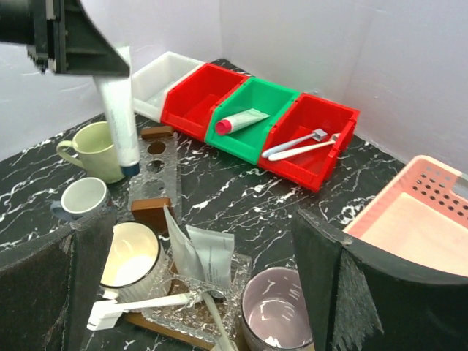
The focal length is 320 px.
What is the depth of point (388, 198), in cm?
50.0
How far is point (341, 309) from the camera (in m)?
0.091
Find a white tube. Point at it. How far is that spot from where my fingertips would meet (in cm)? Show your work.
Where the fingertips would meet: pixel (200, 216), depth ≈ 14.9 cm
White tube: pixel (114, 87), depth ≈ 36.7 cm
Forward = object depth − fingertip depth = 36.7 − 14.9 = 21.8 cm
Right of the fingertips ≈ -11.1 cm
Down from the fingertips ≈ -12.4 cm
Total distance = √(forward² + right² + down²) = √(21.8² + (-11.1)² + (-12.4)²) = 27.4 cm
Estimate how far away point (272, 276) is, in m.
0.366
